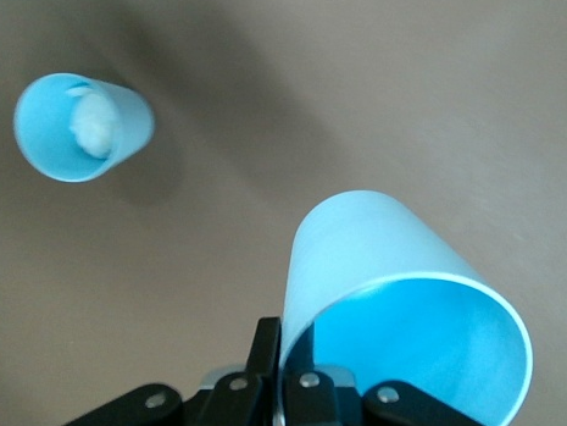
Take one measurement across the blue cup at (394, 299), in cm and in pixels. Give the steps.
Actual size ~ 8.1 cm
Edges: (290, 269), (529, 338)
Apparent size = sqrt((529 - 290)**2 + (338 - 269)**2) = 249 px
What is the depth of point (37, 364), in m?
0.46
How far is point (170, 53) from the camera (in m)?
0.39
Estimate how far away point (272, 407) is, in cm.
12.8
